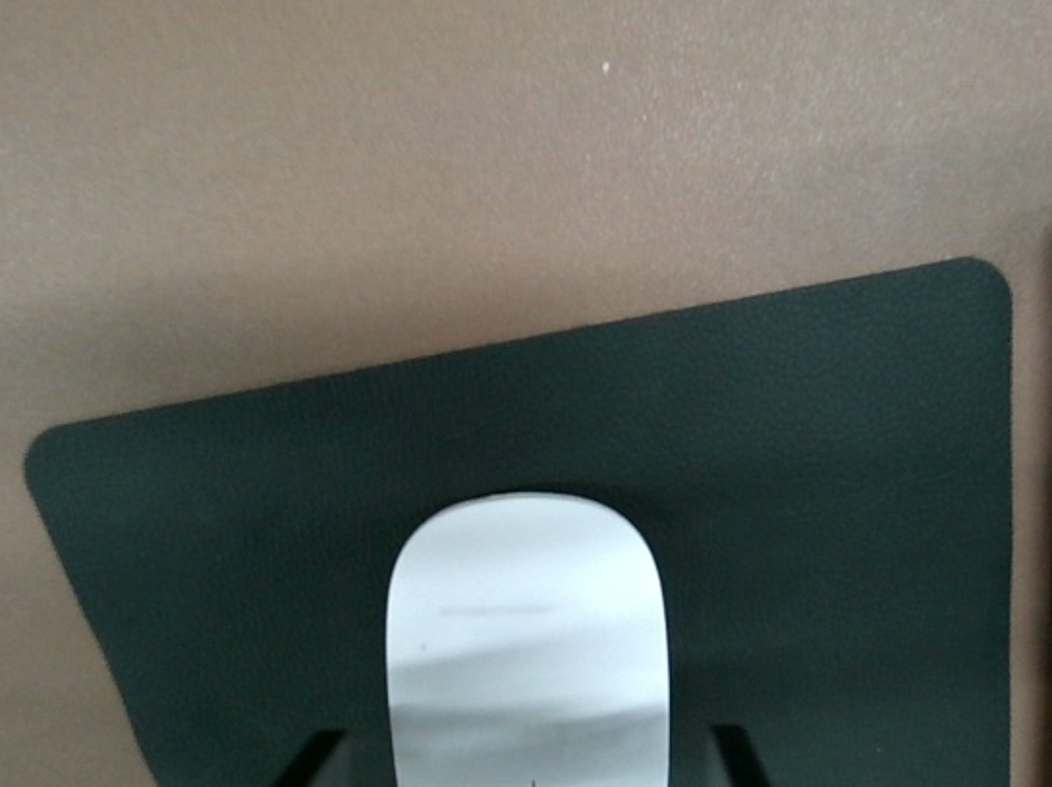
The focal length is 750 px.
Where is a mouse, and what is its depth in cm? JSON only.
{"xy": [524, 612], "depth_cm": 15.1}
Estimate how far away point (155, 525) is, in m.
0.159
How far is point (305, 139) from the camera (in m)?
0.138
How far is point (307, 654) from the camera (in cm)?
17.0
